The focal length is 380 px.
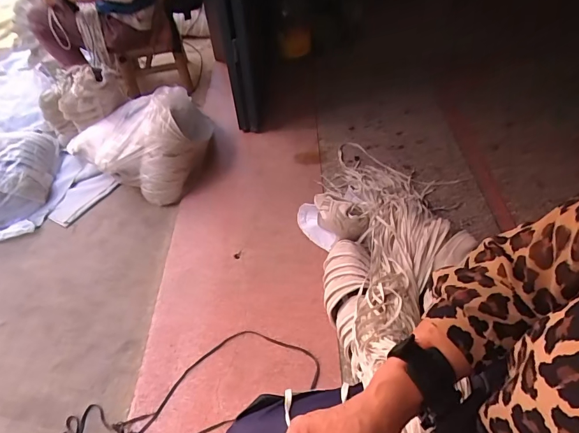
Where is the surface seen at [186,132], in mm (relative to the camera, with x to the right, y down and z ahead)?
(-352, -286, 1282)

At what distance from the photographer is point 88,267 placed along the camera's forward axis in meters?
1.141

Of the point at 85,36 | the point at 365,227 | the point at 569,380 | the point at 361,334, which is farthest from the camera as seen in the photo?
the point at 85,36

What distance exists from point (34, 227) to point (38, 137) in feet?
1.463

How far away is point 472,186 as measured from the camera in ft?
4.340

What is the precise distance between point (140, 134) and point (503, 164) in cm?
130.1

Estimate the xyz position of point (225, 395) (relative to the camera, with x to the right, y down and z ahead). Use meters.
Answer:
(-0.148, 0.415, 0.867)

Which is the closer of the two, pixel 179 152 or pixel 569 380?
pixel 569 380

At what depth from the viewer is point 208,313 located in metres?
1.017

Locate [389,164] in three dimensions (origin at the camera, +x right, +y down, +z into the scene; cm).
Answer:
(38.1, -19.7, 142.4)

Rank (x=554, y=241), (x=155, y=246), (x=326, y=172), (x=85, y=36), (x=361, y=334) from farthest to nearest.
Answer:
(x=85, y=36), (x=326, y=172), (x=155, y=246), (x=361, y=334), (x=554, y=241)

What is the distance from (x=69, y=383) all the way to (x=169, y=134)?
76.2 cm

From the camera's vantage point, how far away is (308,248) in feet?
3.801

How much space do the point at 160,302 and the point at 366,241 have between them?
0.597 metres

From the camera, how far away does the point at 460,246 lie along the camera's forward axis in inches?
36.63

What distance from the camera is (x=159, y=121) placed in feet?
4.054

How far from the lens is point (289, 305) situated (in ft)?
3.394

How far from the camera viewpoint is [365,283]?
2.968 feet

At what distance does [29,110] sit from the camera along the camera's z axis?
1648mm

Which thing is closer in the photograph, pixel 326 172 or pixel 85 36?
pixel 326 172

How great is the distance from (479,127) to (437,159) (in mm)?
270

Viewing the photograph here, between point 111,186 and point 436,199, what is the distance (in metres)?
1.161

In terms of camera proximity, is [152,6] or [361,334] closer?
[361,334]
